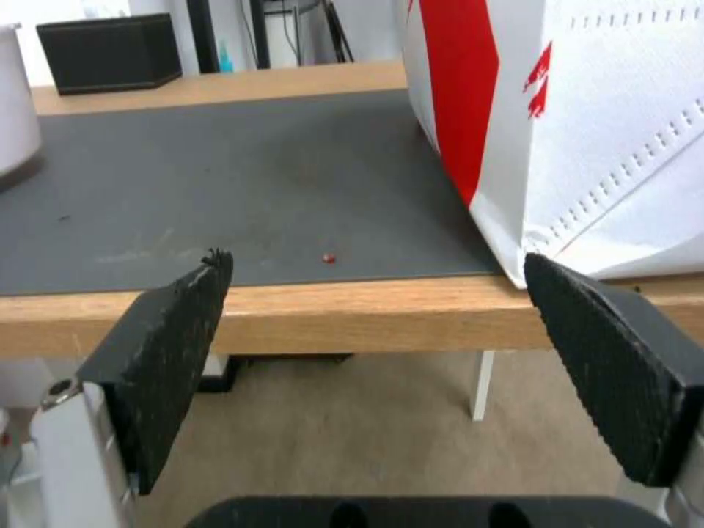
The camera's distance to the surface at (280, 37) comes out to 69.2 inches.
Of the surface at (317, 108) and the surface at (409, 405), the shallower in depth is the surface at (317, 108).
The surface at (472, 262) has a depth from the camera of 9.3 inches.
